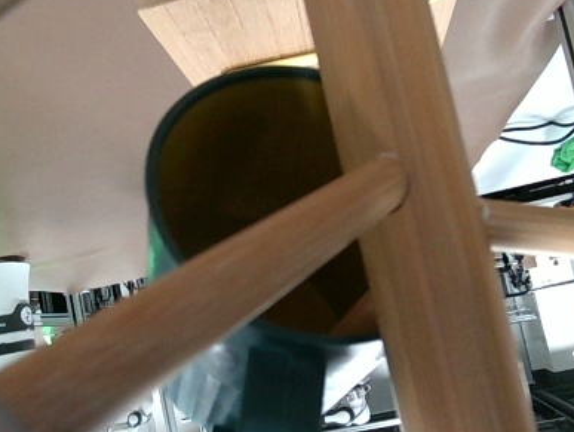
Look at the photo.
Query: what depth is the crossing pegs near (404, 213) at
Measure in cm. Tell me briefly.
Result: The crossing pegs near (404, 213) has a depth from the camera of 10.9 centimeters.
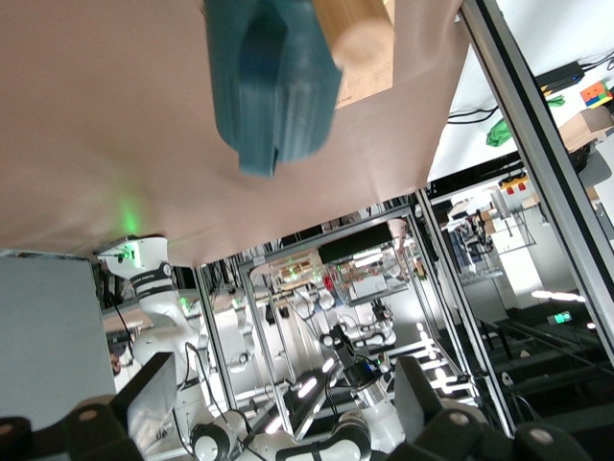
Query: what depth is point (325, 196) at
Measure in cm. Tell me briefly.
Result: Point (325, 196) has a depth from the camera of 139.4 centimeters.
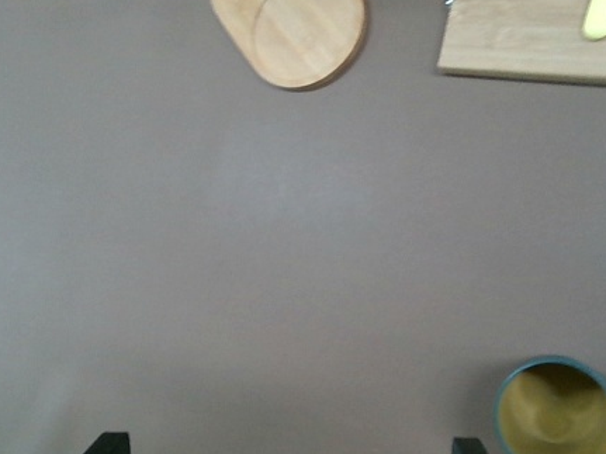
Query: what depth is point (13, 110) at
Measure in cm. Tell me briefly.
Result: Point (13, 110) has a depth from the camera of 78.5 centimeters.
